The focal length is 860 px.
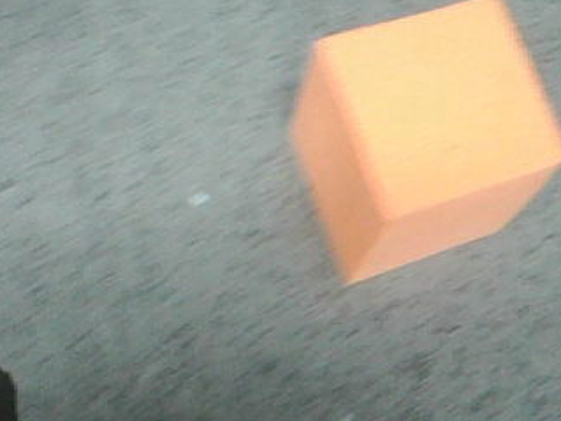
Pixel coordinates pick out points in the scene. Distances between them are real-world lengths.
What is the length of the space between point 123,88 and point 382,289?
0.378ft

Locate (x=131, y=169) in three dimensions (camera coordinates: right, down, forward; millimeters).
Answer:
(-51, -14, 296)

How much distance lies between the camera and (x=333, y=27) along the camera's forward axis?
0.328 metres

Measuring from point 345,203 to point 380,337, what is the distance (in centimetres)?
4.9

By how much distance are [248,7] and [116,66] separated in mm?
55

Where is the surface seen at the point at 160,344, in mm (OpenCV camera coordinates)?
(-38, 43, 276)

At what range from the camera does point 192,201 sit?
0.295 metres

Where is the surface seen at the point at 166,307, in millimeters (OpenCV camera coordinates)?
(-37, 31, 280)

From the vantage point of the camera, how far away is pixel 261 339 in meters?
0.280

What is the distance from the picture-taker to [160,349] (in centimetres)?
27.5

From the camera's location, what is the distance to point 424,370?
28.3 cm

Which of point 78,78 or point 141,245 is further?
point 78,78

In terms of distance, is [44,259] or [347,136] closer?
[347,136]

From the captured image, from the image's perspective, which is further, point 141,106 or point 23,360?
point 141,106

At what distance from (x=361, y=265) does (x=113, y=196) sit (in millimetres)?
87

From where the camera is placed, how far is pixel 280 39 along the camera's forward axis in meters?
0.323

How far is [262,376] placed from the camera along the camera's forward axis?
27.6cm

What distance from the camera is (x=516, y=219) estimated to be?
0.307 m

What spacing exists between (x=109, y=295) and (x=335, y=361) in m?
0.076

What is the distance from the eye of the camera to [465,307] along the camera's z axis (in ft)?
0.959

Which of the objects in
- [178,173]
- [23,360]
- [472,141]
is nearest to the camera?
[472,141]

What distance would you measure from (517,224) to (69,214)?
156 mm

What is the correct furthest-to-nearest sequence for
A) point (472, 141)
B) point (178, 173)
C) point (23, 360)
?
1. point (178, 173)
2. point (23, 360)
3. point (472, 141)
